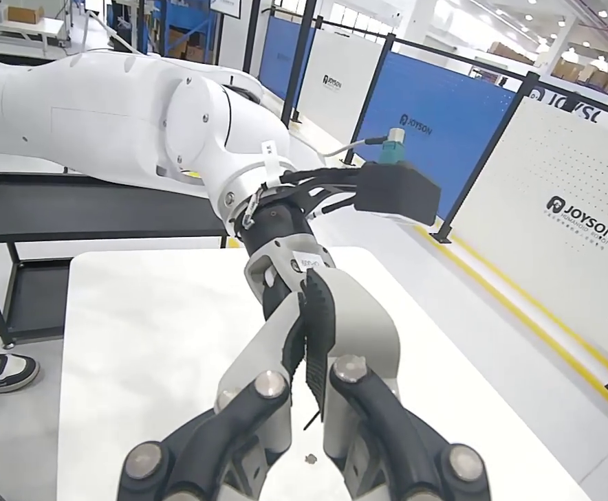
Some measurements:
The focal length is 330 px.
From the black metal rack at (25, 210) to pixel (481, 106) it is 6.6 ft.
The difference in camera distance, pixel (481, 106) minus pixel (214, 450), is 5.6 ft.
Along the camera's viewing axis, pixel (322, 256) is 0.9 ft out.
In camera coordinates, the black metal rack at (25, 210) has a depth of 2.7 ft.
